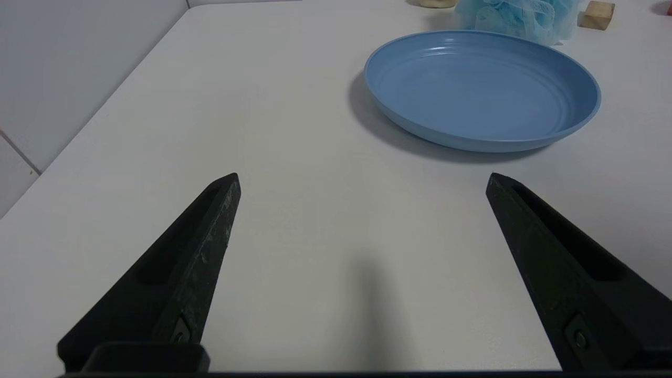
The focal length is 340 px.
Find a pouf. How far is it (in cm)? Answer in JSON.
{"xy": [517, 18], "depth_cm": 35.7}
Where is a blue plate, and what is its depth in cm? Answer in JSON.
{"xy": [483, 89], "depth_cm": 33.1}
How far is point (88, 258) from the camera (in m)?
0.22
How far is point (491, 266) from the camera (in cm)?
20.5
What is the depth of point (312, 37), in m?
0.45
